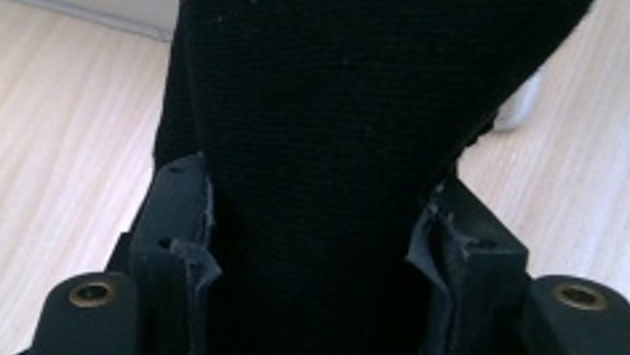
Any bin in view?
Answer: no
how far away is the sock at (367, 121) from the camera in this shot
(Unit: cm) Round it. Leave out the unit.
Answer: 8
